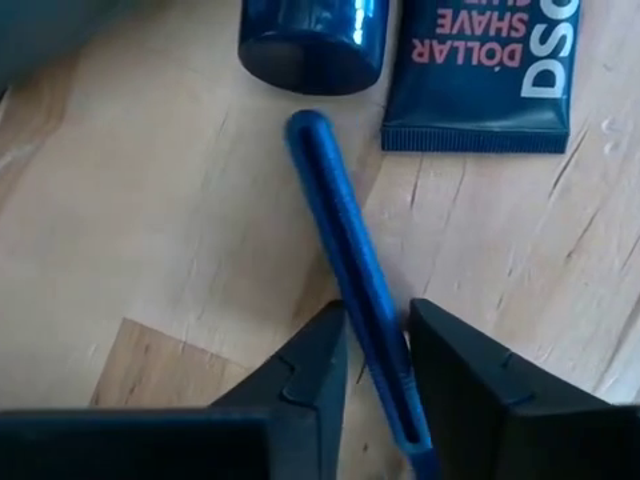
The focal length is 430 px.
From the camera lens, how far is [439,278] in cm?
10.4

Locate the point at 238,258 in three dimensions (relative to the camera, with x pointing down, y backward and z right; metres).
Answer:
(0.004, -0.103, -0.019)

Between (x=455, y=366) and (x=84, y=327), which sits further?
(x=84, y=327)

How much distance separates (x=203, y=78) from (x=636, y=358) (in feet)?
0.42

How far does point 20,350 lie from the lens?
0.11m

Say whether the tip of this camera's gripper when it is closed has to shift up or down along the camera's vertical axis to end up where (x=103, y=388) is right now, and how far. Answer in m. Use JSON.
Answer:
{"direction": "down", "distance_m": 0.018}

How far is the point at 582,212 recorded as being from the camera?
101mm

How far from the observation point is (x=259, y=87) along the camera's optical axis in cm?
9.8

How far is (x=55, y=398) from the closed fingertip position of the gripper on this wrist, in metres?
0.08

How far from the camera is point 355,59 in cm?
7.5

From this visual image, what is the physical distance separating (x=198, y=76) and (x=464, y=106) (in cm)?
6.0

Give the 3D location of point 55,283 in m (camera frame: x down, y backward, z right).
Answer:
(0.010, -0.105, -0.063)

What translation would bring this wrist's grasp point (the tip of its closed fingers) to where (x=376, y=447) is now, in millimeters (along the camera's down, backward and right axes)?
(35, -1, -2)

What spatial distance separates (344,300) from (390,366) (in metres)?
0.02

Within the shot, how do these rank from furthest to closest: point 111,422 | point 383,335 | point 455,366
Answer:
point 383,335 > point 455,366 > point 111,422

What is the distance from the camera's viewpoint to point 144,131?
10.0 cm

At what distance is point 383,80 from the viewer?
0.319ft

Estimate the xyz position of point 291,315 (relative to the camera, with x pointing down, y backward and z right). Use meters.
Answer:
(0.018, -0.105, -0.007)

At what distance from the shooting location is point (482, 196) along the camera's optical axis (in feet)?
0.33

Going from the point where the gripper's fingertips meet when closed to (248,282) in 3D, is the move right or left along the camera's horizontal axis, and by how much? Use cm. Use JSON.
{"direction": "left", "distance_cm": 3.3}

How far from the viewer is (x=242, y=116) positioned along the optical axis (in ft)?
0.33

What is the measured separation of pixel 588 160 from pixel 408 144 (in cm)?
4.5

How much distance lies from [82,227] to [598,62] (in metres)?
0.13

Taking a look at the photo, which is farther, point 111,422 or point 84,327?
point 84,327

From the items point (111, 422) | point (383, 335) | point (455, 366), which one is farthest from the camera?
point (383, 335)

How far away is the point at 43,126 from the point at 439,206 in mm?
93
